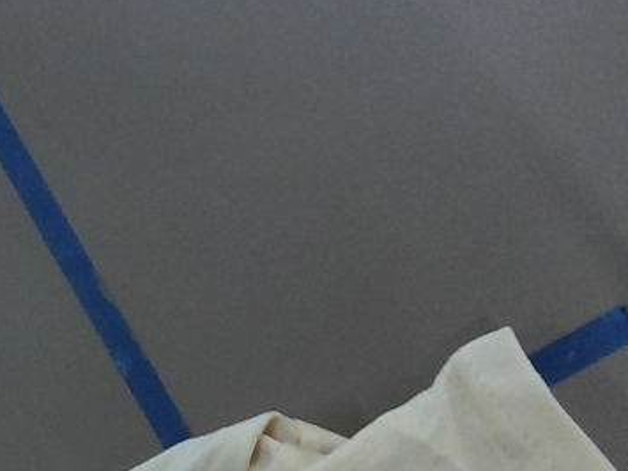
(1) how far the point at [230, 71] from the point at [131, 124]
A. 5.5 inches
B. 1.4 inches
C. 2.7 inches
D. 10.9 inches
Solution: B.
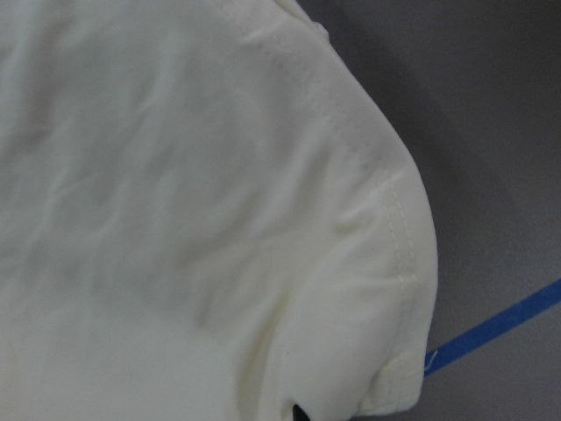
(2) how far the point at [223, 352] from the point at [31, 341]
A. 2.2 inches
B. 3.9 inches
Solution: B.
